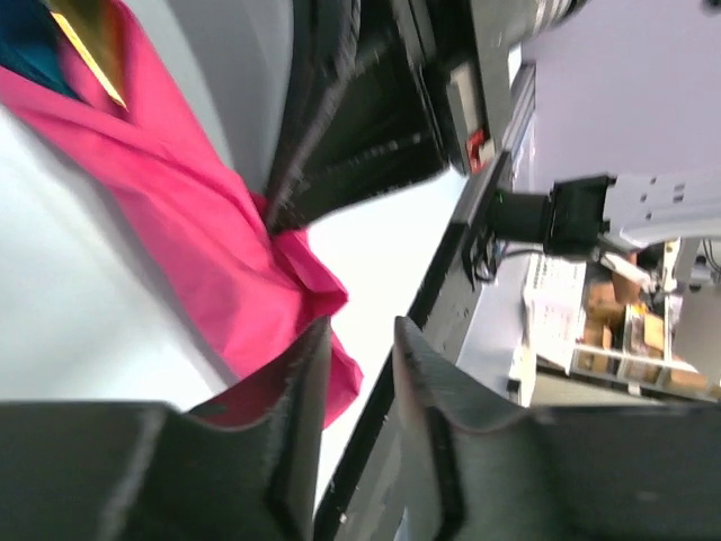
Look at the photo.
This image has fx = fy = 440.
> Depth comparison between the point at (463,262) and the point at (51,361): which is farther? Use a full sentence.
Seen from the camera, of the point at (463,262) and the point at (51,361) the further one is the point at (463,262).
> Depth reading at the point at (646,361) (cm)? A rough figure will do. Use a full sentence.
Seen from the camera, the point at (646,361) lies at a depth of 384 centimetres.
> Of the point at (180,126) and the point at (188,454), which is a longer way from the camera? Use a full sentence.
Looking at the point at (180,126) and the point at (188,454), the one further back is the point at (180,126).
